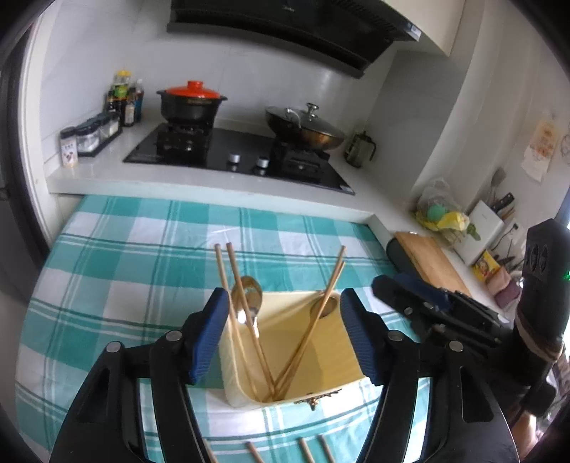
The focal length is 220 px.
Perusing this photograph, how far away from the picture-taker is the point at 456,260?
0.659m

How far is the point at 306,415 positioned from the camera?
0.243 metres

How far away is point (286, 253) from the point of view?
495 millimetres

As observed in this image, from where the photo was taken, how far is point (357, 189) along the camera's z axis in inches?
31.37

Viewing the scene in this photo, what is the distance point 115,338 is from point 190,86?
2.339 ft

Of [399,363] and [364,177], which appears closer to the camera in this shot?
[399,363]

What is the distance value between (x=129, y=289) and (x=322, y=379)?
354mm

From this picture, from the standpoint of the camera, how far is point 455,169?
2.309ft

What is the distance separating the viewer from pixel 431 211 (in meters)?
0.704

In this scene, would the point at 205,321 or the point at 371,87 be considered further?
the point at 371,87

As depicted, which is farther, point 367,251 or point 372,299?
point 367,251

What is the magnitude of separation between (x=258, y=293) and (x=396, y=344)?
180mm

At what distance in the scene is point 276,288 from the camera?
1.362 ft

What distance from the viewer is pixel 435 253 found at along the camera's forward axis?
0.577 meters

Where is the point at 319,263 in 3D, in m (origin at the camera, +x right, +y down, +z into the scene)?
(0.084, 0.064, 0.502)

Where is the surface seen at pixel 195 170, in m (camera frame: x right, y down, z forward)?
(-0.236, -0.176, 0.539)

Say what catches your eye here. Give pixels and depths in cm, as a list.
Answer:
- duller brown bowl [326, 306]: 28.5 cm
- shiny gold metal spoon [249, 299]: 22.4 cm
- teal-and-white checked cloth [124, 267]: 32.7 cm

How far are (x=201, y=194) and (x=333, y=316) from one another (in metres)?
0.404
